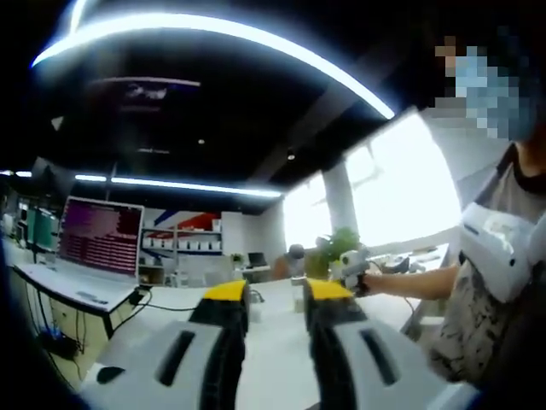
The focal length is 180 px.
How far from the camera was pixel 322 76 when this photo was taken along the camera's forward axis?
5.975 ft

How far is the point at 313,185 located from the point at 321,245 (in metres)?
2.924

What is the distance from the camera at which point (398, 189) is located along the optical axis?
7.164 feet

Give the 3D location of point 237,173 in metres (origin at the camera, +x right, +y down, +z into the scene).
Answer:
(-0.887, -0.676, 3.922)

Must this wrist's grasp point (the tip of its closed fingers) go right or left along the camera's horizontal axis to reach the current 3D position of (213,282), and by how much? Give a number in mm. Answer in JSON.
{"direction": "left", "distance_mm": 568}

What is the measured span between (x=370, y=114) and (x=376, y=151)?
0.628 meters

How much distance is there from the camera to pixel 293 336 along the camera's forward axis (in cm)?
34.0

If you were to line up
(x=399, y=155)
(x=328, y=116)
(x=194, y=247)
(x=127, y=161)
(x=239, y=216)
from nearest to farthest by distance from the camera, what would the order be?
(x=399, y=155), (x=328, y=116), (x=127, y=161), (x=194, y=247), (x=239, y=216)

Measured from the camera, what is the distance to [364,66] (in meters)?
1.486

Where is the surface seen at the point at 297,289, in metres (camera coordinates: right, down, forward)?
(0.070, 0.293, 0.562)

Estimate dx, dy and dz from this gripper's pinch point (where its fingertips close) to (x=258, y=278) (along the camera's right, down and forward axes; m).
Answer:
(-0.349, 1.392, 3.132)

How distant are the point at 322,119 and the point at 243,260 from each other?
9.593 feet

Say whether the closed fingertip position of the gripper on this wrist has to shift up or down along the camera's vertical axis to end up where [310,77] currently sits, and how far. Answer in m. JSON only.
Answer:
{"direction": "up", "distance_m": 1.676}

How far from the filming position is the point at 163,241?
4328 mm

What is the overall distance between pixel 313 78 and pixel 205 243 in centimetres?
489.9

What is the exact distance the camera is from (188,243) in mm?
4646

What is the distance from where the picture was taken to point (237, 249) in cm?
539.3

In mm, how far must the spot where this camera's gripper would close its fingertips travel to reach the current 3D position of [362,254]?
396

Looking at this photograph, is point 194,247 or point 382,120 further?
point 194,247

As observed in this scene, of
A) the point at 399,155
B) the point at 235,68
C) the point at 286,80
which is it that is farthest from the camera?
the point at 399,155

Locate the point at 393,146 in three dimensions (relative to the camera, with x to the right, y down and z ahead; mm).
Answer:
(1820, -893, 2246)

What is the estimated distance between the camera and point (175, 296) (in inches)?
28.27

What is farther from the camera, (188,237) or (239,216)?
(239,216)

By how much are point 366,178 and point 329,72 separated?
1.897 metres

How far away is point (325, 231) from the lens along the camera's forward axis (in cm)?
352.7

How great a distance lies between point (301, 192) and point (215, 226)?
2874 millimetres
